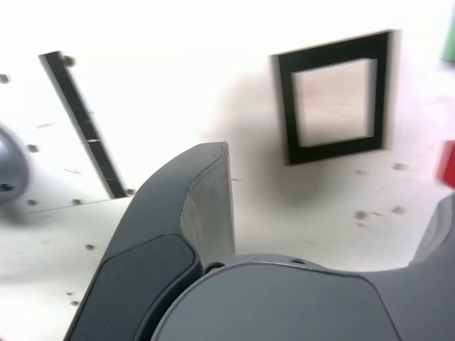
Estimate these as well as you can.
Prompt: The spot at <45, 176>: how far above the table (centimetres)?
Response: 0.0 centimetres

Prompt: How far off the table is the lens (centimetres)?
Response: 24.7 centimetres

